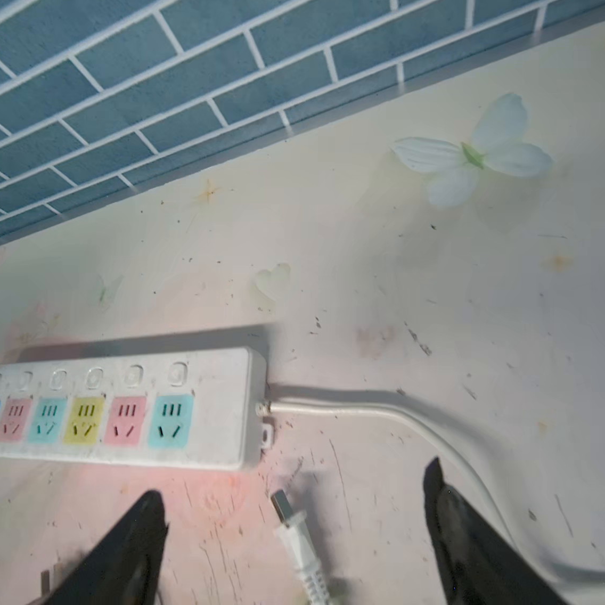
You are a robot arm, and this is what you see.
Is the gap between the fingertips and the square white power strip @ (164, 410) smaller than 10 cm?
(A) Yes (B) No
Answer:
B
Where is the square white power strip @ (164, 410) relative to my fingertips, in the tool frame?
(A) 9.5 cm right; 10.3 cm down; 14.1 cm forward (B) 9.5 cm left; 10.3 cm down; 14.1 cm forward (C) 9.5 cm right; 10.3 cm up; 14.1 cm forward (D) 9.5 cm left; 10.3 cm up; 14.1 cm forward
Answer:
B
